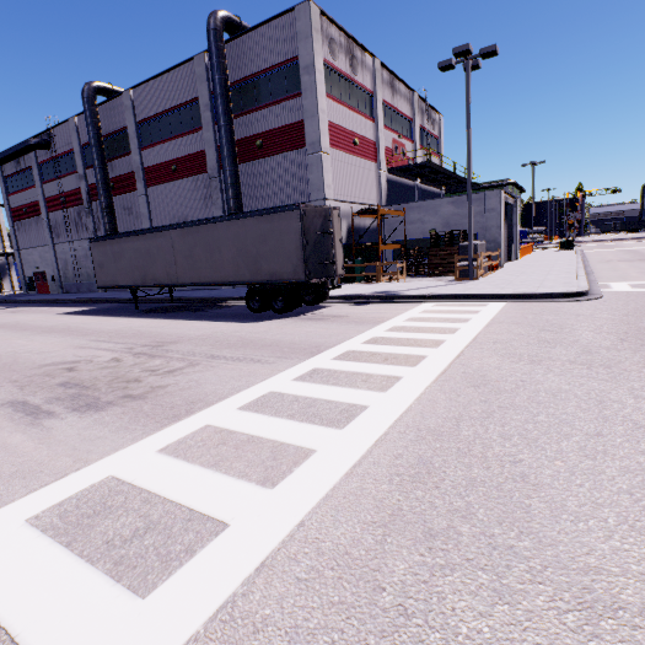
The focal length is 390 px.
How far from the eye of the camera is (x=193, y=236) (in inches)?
685

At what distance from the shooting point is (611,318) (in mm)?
9945

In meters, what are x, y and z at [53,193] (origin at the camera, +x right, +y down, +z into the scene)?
(-25.76, -12.38, 37.67)

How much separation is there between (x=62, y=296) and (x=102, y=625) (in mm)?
38169

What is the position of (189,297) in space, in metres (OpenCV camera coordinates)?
(-7.77, -1.46, 23.03)

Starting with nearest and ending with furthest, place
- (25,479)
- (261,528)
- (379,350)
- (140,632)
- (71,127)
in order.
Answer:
(140,632) < (261,528) < (25,479) < (379,350) < (71,127)

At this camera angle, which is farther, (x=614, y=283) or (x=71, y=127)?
(x=71, y=127)

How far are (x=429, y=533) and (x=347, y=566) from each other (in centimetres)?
72

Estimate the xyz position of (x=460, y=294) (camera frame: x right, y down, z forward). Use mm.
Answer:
(5195, -1082, 14831)

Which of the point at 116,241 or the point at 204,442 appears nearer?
the point at 204,442

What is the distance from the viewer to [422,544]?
3.02 m

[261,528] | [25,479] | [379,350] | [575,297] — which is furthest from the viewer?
[575,297]

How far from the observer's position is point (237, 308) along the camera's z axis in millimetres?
18045

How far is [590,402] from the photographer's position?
207 inches

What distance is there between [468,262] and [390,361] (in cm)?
1278

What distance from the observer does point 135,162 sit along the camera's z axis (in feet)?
98.8

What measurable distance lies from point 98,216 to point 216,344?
30.6m

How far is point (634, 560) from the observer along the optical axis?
2713 millimetres

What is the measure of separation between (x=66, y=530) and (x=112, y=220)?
32.5 meters

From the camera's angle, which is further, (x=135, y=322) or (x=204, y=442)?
(x=135, y=322)

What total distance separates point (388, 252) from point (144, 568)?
27987 mm

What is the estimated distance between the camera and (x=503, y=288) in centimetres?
1557

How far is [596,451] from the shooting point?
13.4 ft
